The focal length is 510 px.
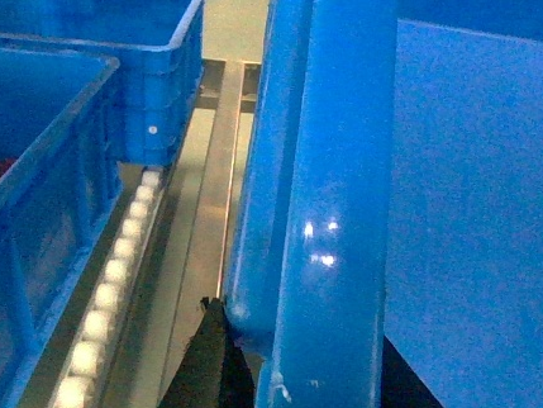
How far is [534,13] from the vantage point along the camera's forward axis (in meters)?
0.298

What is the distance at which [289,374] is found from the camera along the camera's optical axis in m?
0.067

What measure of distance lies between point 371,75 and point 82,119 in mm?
409

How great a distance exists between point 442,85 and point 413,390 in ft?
0.791

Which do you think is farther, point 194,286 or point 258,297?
point 194,286

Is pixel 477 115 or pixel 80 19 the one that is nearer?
pixel 477 115

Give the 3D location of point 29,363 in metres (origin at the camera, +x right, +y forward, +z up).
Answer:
(-0.178, 0.369, -0.117)

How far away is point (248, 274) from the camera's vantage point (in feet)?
0.281

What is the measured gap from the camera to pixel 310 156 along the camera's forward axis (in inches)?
3.06

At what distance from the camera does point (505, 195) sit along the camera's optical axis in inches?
10.59

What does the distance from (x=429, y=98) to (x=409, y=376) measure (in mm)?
230

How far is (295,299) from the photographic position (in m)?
0.070

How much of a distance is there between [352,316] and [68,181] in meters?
0.404

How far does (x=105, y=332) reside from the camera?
43.9 centimetres

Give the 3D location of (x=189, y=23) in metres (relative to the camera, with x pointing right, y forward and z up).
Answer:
(-0.109, 0.671, 0.239)

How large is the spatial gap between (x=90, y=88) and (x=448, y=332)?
379mm

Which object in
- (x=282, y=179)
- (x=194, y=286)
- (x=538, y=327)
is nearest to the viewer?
(x=282, y=179)

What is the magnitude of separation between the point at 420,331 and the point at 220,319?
164mm

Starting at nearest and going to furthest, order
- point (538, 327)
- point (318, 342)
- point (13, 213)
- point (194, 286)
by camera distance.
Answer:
point (318, 342) < point (538, 327) < point (13, 213) < point (194, 286)

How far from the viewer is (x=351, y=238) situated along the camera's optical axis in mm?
73

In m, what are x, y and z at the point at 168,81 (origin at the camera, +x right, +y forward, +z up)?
(-0.119, 0.590, 0.142)

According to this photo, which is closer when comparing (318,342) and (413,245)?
(318,342)

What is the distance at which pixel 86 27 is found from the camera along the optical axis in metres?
0.911
